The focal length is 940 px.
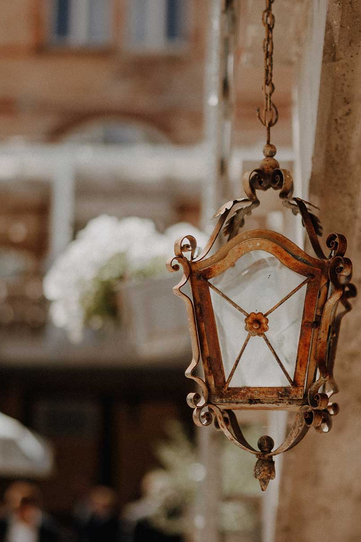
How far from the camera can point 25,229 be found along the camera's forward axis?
16.7 metres

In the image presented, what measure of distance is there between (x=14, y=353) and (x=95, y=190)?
358cm

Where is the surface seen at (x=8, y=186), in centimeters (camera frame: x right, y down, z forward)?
(-270, -132, 1460)

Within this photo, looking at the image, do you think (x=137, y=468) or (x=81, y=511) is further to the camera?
(x=137, y=468)

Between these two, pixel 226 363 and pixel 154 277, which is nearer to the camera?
pixel 226 363

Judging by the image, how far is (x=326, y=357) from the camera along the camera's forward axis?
2.29 metres

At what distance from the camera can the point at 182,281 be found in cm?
226

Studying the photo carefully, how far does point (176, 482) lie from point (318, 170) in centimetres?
605

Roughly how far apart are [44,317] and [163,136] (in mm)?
4884

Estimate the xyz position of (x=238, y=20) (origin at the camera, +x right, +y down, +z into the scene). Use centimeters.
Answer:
(25, -108, 399)

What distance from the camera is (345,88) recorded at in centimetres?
269

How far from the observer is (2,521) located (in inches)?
322

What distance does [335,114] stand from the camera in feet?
9.02

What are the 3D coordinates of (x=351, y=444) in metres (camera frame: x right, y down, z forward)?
(0.63, 0.64, 3.51)

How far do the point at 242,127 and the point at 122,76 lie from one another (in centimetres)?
255

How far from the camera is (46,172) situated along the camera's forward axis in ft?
45.9

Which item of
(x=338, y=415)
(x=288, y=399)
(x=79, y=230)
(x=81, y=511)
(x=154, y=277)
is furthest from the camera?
(x=79, y=230)

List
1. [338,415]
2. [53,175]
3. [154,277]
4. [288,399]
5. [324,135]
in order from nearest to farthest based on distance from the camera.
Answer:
1. [288,399]
2. [324,135]
3. [338,415]
4. [154,277]
5. [53,175]

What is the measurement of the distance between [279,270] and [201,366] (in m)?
0.31

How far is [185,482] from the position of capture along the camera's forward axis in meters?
8.44

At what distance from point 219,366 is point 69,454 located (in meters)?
15.3

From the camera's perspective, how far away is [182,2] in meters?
17.3
